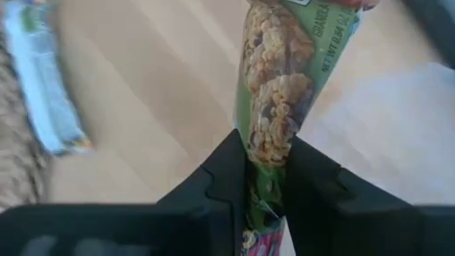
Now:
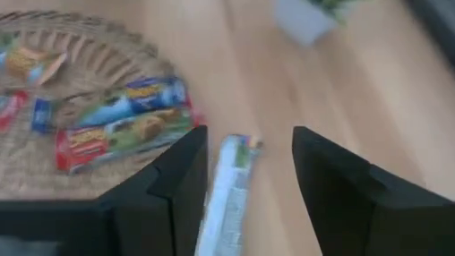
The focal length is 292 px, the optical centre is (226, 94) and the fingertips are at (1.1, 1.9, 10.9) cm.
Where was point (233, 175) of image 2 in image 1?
[29, 43]
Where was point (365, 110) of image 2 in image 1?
out of view
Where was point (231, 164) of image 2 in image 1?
[22, 31]
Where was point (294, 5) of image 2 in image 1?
out of view
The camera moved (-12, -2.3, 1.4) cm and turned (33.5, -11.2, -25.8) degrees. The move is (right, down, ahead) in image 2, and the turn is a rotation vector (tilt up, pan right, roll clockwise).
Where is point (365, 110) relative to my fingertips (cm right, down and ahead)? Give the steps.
Same point in image 1: out of view, so can't triangulate
Depth ≈ 29.8 cm
Right of the camera ≈ 14.4 cm
Down from the camera ≈ 1.7 cm
From the fingertips = (right, down, depth) - fingertips = (14.4, 1.7, 29.8) - (1.1, 1.9, 10.9) = (13.3, -0.2, 18.9) cm
Would the fingertips close on that exact spot? no
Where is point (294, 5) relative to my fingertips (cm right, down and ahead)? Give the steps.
Same point in image 1: out of view, so can't triangulate
Depth ≈ 31.3 cm
Right of the camera = (x - centre x) · depth / focal length = (294 - 226) · 31.3 / 292 = 7.3 cm
Down from the camera = (y - centre y) · depth / focal length = (5 - 94) · 31.3 / 292 = -9.5 cm
From the fingertips = (right, down, depth) - fingertips = (7.3, -9.5, 31.3) - (1.1, 1.9, 10.9) = (6.2, -11.4, 20.4) cm
Would the fingertips close on that exact spot? no
